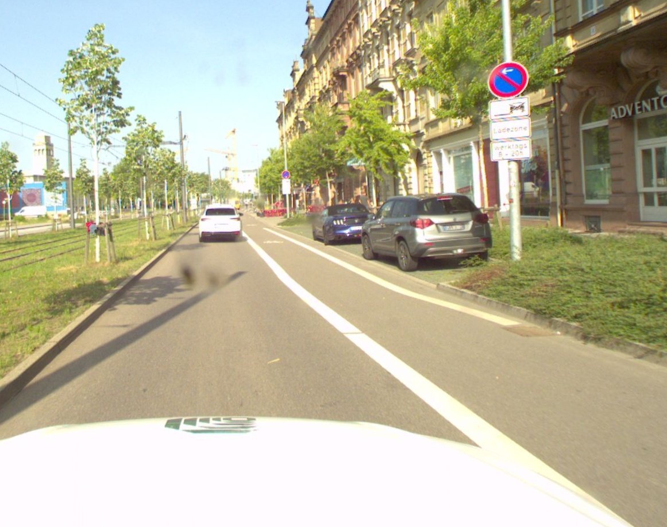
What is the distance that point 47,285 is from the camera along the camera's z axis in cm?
992

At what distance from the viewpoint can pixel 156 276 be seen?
447 inches

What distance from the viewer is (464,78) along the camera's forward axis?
15097 millimetres

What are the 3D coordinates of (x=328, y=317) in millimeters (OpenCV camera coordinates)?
(-161, 701, 7812)

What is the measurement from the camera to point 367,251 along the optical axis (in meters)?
15.1

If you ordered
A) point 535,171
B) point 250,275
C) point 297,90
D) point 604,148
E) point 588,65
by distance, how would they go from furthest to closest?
1. point 297,90
2. point 535,171
3. point 604,148
4. point 588,65
5. point 250,275

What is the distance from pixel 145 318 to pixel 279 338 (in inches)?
80.4

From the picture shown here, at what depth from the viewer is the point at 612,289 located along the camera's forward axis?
24.5 ft

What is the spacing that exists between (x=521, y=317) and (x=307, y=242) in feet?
41.7

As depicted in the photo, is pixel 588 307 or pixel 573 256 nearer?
pixel 588 307

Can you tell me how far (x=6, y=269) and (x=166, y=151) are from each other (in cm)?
2108

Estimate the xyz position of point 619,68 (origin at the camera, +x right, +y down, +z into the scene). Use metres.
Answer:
(7.59, -5.45, 17.32)

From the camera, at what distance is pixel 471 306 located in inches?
346

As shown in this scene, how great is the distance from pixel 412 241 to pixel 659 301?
18.8 feet

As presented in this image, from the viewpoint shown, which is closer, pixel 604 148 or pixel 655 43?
pixel 655 43

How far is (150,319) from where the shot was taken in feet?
23.8

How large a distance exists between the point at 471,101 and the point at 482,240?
4.10 metres

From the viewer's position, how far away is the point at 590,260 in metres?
8.21

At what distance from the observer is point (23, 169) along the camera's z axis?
30.8m

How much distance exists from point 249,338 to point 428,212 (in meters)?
6.67

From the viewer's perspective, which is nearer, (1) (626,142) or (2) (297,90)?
(1) (626,142)

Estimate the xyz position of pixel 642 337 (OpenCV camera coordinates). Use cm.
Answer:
(288, 67, 644)

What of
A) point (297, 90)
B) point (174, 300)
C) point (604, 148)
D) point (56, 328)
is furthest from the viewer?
point (297, 90)
